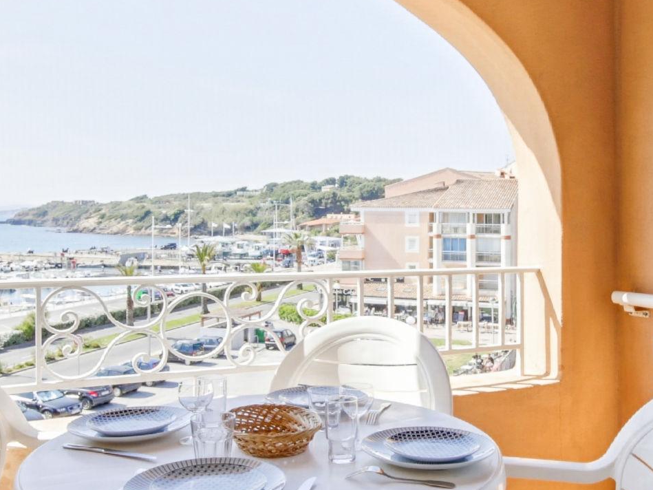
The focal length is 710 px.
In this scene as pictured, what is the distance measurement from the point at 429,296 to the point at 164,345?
3.46ft

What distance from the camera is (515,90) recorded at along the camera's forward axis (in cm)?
290

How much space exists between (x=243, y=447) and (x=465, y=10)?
1.90m

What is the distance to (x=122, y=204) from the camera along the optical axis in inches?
161

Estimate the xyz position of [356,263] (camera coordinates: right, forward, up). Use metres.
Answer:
(0.13, 2.97, -0.08)

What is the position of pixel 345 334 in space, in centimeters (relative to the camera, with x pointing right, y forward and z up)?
(6, 215, -27)

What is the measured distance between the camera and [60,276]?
8.37 ft

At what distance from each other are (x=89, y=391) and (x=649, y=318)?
2134mm

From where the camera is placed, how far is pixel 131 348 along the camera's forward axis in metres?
2.53

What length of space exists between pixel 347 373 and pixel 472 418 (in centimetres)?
77

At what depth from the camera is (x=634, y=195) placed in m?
2.84

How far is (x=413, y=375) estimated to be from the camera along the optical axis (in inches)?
82.1

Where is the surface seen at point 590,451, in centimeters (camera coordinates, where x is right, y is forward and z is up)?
(111, 289, -86)

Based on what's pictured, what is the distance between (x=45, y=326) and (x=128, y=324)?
264mm

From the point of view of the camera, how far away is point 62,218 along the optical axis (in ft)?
12.8

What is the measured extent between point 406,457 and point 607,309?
187cm

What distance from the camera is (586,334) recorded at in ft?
9.47

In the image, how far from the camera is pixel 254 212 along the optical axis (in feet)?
12.2
